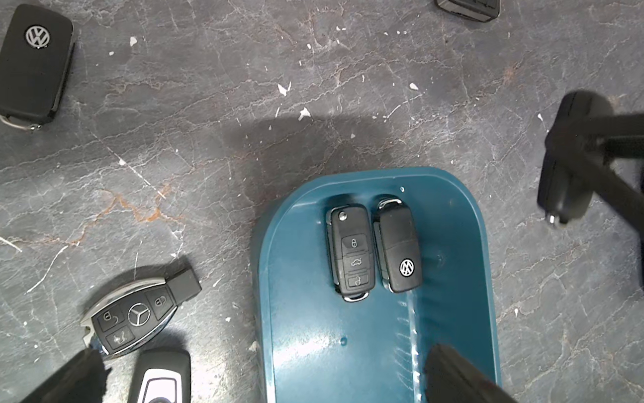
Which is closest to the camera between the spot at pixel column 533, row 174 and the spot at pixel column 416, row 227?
Should be the spot at pixel column 416, row 227.

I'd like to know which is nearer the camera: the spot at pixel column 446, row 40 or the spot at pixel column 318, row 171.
It's the spot at pixel column 318, row 171.

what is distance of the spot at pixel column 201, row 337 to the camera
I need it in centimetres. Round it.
Depth: 23 centimetres.

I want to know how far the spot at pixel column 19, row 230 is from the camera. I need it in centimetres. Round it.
The spot at pixel column 19, row 230 sits about 18 centimetres away.

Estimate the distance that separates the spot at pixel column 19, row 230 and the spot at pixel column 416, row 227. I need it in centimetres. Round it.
28 centimetres or so.

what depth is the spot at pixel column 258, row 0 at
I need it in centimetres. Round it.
The spot at pixel column 258, row 0 sits about 24 centimetres away.

